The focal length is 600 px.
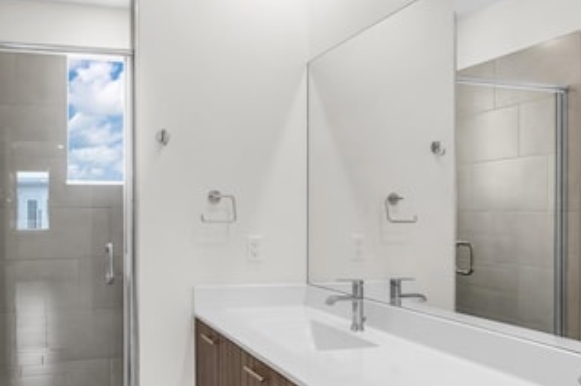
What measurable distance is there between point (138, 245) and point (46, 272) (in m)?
0.44

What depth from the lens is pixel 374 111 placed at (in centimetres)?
242

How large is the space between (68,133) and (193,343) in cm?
106

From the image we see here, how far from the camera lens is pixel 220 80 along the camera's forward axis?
2.64 metres

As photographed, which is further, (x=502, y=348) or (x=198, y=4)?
(x=198, y=4)

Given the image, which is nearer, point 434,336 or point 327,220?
point 434,336

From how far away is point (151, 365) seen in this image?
2458 millimetres

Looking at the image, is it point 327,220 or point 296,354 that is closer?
point 296,354

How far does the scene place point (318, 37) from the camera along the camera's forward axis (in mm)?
2730

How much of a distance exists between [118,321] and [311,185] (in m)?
1.06

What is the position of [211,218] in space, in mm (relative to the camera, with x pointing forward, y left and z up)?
(2586, 347, -111)

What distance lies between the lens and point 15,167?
8.03ft

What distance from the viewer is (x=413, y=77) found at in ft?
7.18

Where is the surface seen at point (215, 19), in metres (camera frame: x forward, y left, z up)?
(2.64, 0.34, 0.75)

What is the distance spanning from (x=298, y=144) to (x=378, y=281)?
2.61 ft

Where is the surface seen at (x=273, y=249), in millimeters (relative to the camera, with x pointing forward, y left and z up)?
(2704, 85, -254)

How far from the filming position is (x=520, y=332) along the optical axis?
1.65 m

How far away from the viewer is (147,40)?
2509mm

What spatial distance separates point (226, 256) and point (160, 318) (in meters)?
0.39

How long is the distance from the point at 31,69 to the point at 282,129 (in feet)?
3.69

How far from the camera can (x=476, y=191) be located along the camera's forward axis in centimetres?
187
